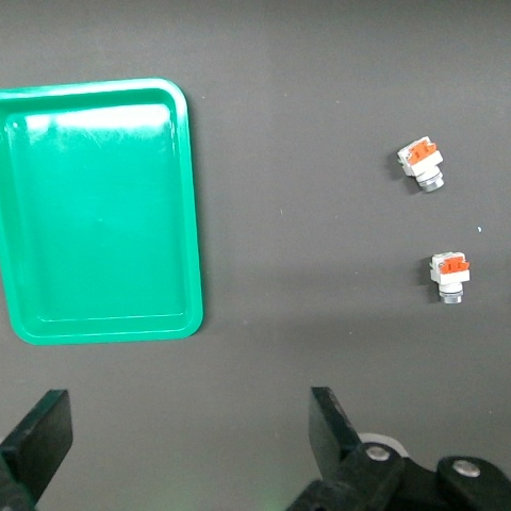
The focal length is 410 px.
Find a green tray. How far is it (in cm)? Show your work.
Location: (87, 167)
Edge pixels: (78, 85), (98, 341)
Size in pixels = sqrt((98 - 78)^2 + (341 - 85)^2) = 257 px
Real size: about 33.1 cm
Distance = focal length * real size / size in pixels = 410 * 33.1 / 257 = 52.8 cm
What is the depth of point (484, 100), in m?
0.51
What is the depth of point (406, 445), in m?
0.62
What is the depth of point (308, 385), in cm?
60.1
